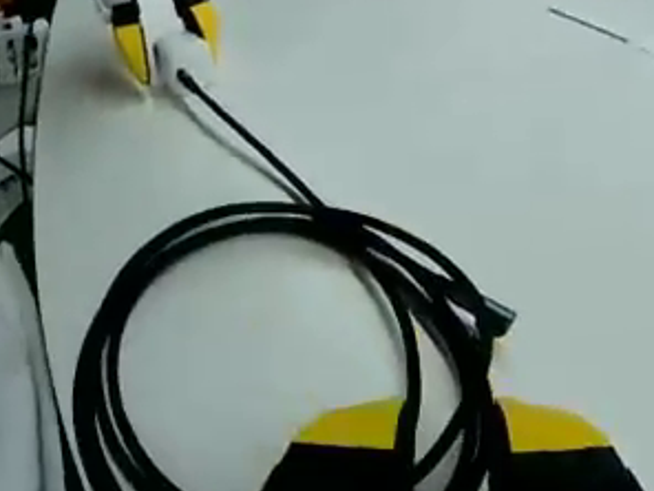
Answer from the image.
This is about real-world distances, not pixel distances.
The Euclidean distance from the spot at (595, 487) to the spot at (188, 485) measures 11.7 centimetres.
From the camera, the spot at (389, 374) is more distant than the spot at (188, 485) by 2.5 centimetres.
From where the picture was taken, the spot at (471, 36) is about 40.0 centimetres away.
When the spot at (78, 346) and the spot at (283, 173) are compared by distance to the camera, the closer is the spot at (78, 346).
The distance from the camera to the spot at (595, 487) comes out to 6.6 centimetres.
